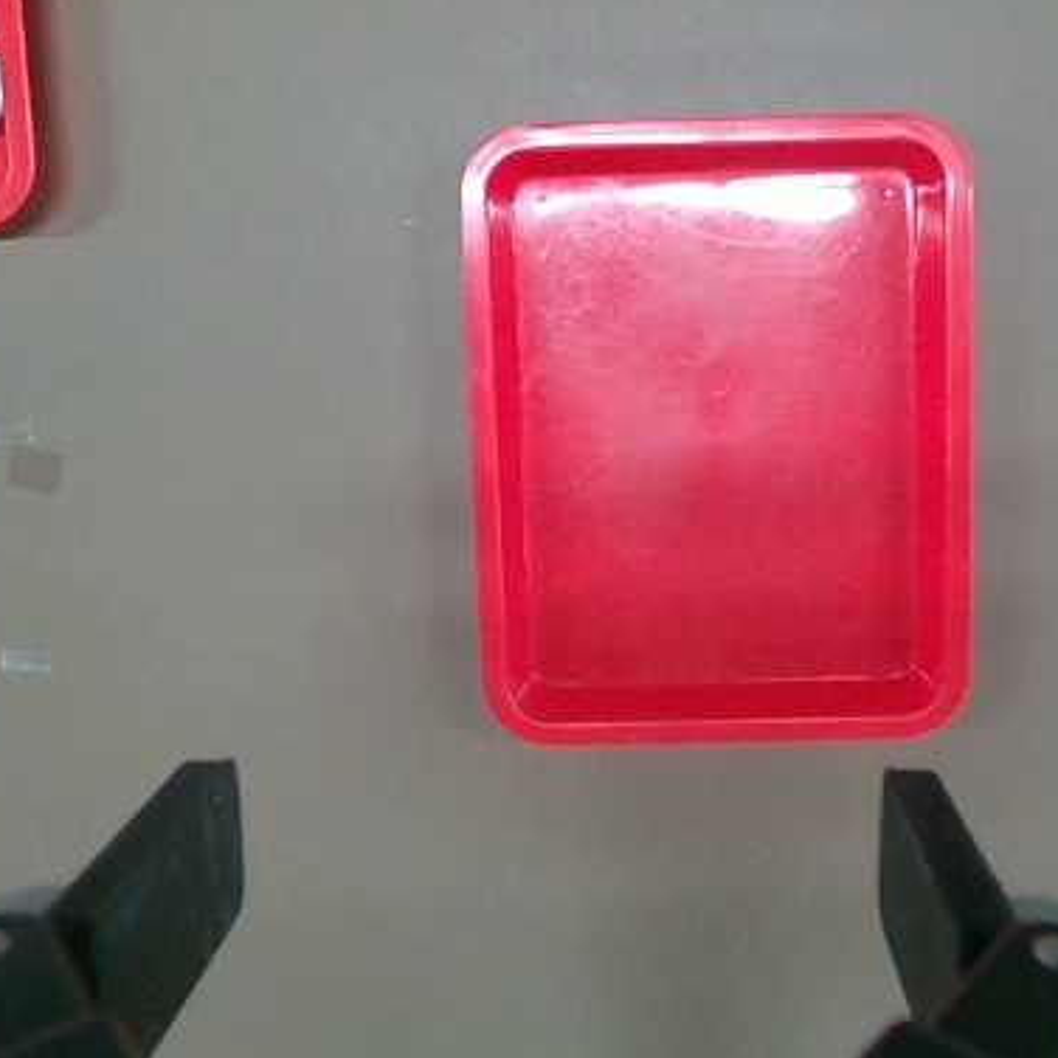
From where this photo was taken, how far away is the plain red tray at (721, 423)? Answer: 600 millimetres
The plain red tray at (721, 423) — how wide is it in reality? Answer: 264 millimetres
